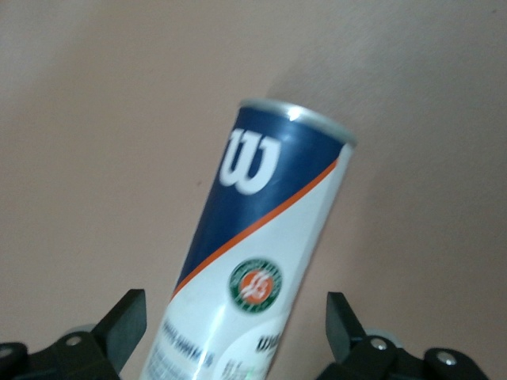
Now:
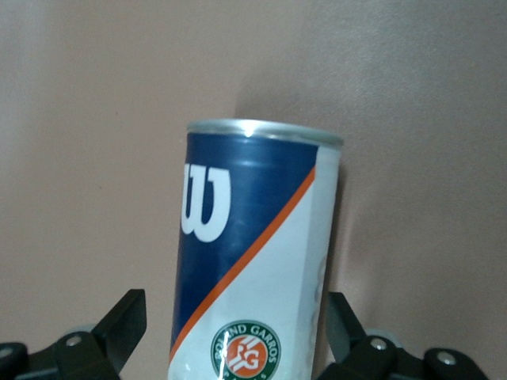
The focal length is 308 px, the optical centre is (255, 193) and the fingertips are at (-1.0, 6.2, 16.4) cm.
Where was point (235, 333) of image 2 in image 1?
[253, 267]
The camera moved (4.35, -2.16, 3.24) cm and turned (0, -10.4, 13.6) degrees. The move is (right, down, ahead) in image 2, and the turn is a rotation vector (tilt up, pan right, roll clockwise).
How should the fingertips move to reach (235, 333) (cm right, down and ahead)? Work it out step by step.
In image 1: (253, 267)
Lens distortion: small
With the camera's turn undone = (253, 267) rotated by (0, 10.4, -13.6) degrees = (327, 260)
Disparity in x = 327 - 235 = 92 px
Pixels from centre = 327 - 255 = 72 px
Depth = (focal length × move right - pixels from centre × move ahead) / disparity = (308 × 4.35 - 72 × 3.24) / 92 = (1339.8 - 233.28) / 92 = 1106.52 / 92 = 12.0 cm
Right of the camera = (x - centre x) × depth / focal length = (235 - 255) × 12.0 / 308 = -0.8 cm
Down from the camera = (y - centre y) × depth / focal length = (333 - 193) × 12.0 / 308 = 5.5 cm
Offset = (right, down, depth) - fingertips = (-0.8, 5.5, 12.0) - (-1.0, 6.2, 16.4) = (0.2, -0.7, -4.4) cm
If I closed now, would that point be between the fingertips? maybe
